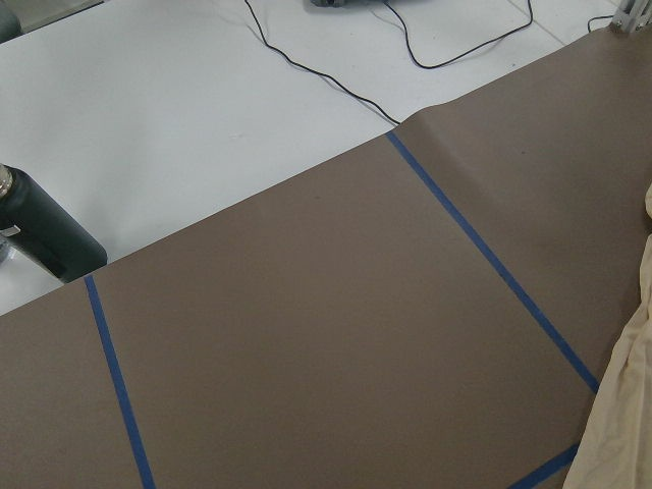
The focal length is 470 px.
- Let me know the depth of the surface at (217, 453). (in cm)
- Approx. 43.9 cm
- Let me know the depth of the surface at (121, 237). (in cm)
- Approx. 68.6 cm
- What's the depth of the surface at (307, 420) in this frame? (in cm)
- Approx. 44.6 cm
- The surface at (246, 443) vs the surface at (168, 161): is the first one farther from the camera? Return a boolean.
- False
